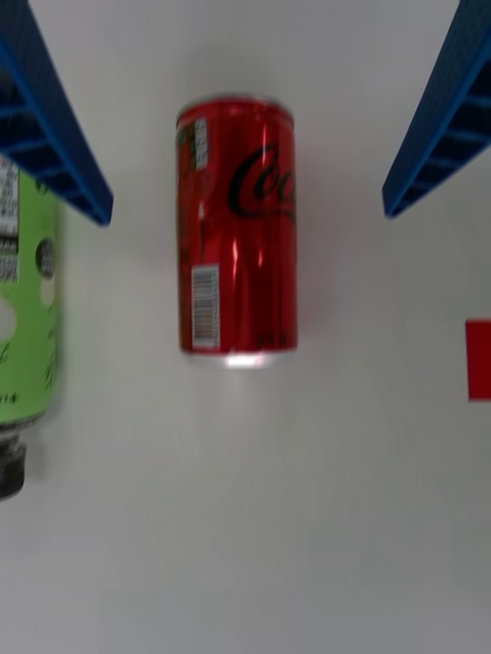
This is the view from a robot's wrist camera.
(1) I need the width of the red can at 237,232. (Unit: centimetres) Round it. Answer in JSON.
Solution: {"estimate_cm": 5}
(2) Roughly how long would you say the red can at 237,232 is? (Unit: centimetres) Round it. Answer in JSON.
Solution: {"estimate_cm": 10}
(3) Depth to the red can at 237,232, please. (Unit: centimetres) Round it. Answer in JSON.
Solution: {"estimate_cm": 15}
